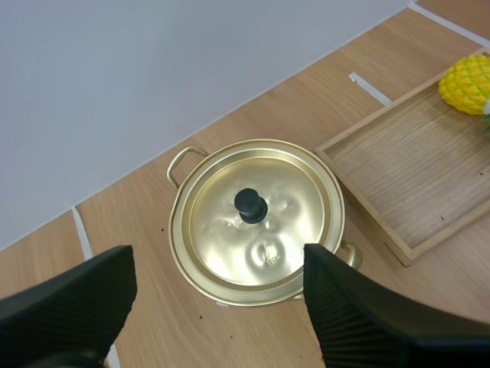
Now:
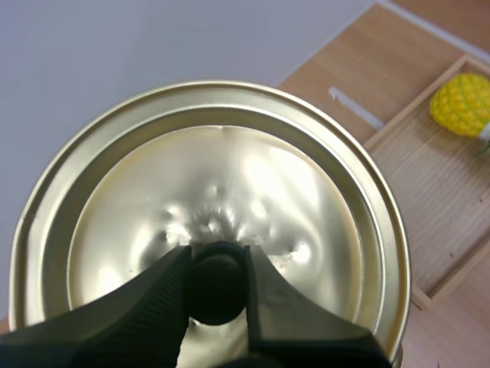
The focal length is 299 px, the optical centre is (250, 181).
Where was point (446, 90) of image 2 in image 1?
[453, 68]
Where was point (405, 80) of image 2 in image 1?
[423, 69]
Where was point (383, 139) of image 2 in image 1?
[392, 115]
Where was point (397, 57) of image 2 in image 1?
[419, 51]
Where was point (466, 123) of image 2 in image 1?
[470, 97]
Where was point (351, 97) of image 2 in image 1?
[369, 81]
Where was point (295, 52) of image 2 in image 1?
[324, 41]
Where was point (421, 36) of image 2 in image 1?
[446, 34]
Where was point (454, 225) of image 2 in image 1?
[449, 193]
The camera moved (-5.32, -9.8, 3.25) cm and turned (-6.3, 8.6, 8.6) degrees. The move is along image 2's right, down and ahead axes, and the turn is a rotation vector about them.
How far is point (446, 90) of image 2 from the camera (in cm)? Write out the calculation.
Match in image 1: (453, 68)
Lens distortion: small
Without the rotation = (453, 68) rotated by (6.3, -8.6, -8.6) degrees = (381, 14)
Parallax in y = 14 − 90 = -76 px
Pixels from centre = 14 − 181 = -167 px
Depth = (focal length × move down − pixels from centre × move ahead) ÷ parallax = (299 × (-9.8) − (-167) × 3.25) ÷ (-76) = (-2930.2 − (-542.75)) ÷ (-76) = -2387.45 ÷ (-76) = 31.4 cm
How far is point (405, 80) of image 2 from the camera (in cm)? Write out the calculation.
Match in image 1: (423, 69)
Lens distortion: small
Without the rotation = (423, 69) rotated by (6.3, -8.6, -8.6) degrees = (354, 18)
Parallax in y = 18 − 80 = -62 px
Pixels from centre = 18 − 181 = -163 px
Depth = (focal length × move down − pixels from centre × move ahead) ÷ parallax = (299 × (-9.8) − (-163) × 3.25) ÷ (-62) = (-2930.2 − (-529.75)) ÷ (-62) = -2400.45 ÷ (-62) = 38.7 cm
